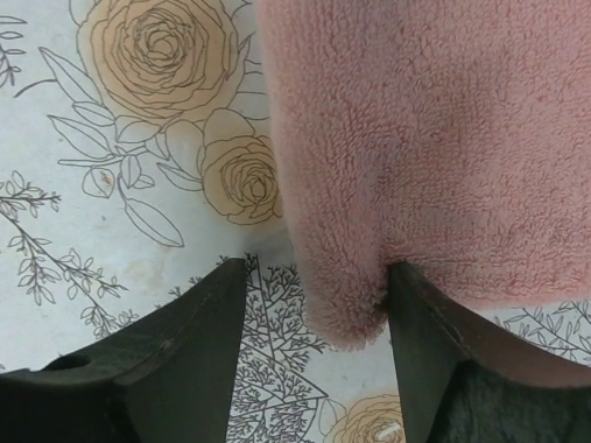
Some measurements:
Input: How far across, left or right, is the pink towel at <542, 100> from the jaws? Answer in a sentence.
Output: The left-right offset of the pink towel at <542, 100> with respect to the end effector is 6.3 centimetres right.
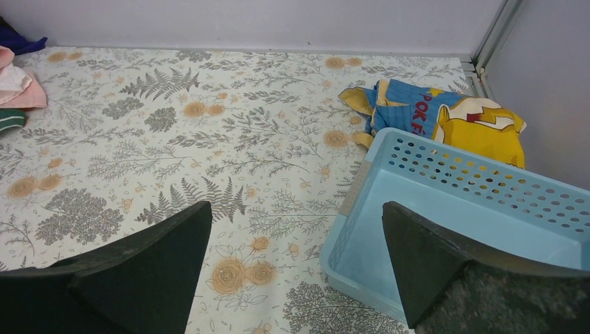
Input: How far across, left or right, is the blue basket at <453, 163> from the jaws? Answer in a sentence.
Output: The left-right offset of the blue basket at <453, 163> with respect to the end effector is 19.8 centimetres right.
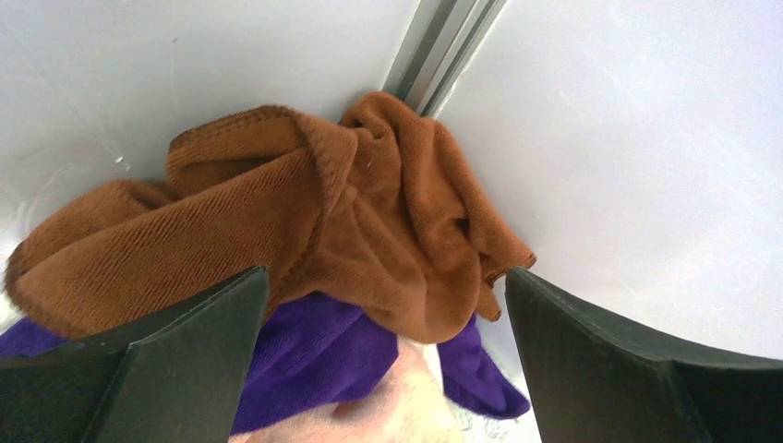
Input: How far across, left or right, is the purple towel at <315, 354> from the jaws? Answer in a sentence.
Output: The left-right offset of the purple towel at <315, 354> with respect to the end effector is 3.5 centimetres left.
